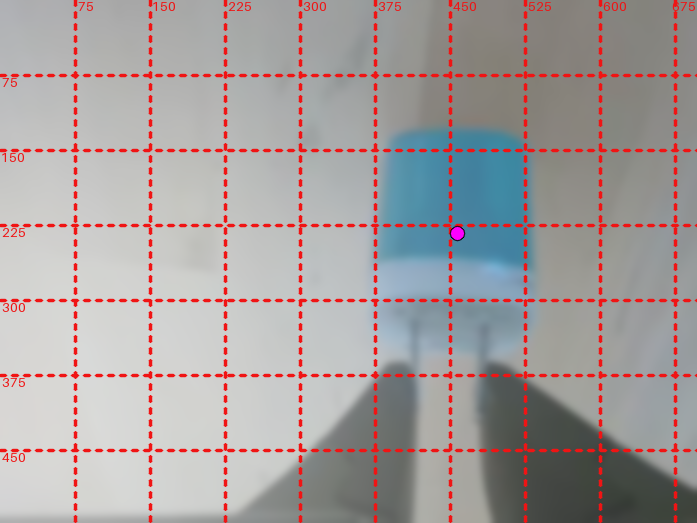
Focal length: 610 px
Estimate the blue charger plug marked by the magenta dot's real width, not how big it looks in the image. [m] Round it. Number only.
0.03
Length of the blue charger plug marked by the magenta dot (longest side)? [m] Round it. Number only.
0.04
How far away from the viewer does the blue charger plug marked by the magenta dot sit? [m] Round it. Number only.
0.10
